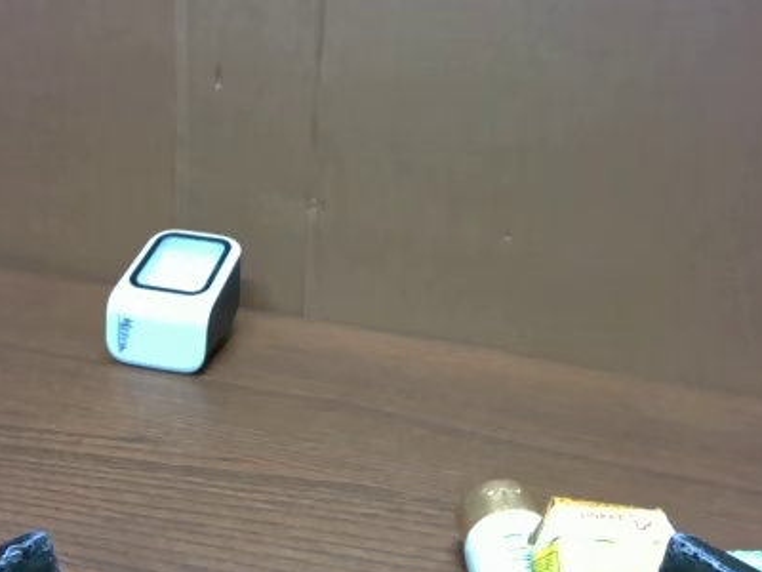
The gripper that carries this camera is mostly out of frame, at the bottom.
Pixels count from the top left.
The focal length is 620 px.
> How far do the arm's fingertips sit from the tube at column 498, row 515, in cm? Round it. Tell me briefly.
approx 25 cm
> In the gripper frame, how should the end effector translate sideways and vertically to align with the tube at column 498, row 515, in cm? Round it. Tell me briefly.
You'd move 8 cm to the right and 15 cm down.
